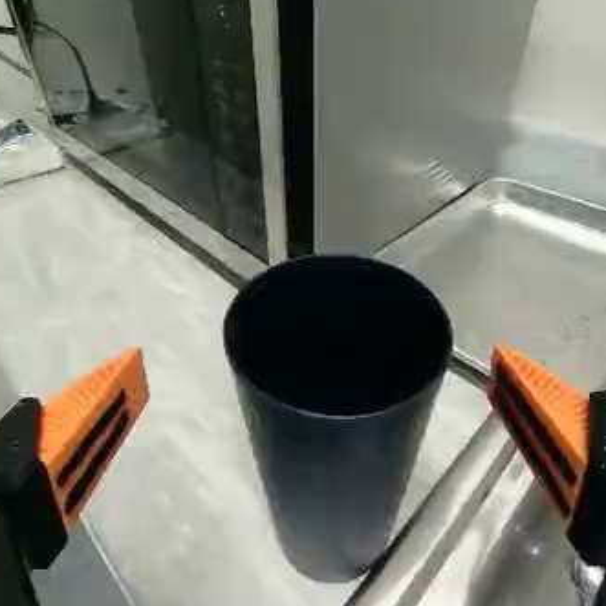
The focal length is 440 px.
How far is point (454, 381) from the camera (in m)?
0.351
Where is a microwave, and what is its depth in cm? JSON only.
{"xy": [273, 48], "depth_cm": 25.4}
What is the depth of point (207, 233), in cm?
42.5
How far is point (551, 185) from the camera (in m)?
0.571
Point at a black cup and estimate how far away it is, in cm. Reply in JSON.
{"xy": [335, 341], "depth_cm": 22.6}
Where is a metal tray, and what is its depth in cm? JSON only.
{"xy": [562, 279], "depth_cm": 46.5}
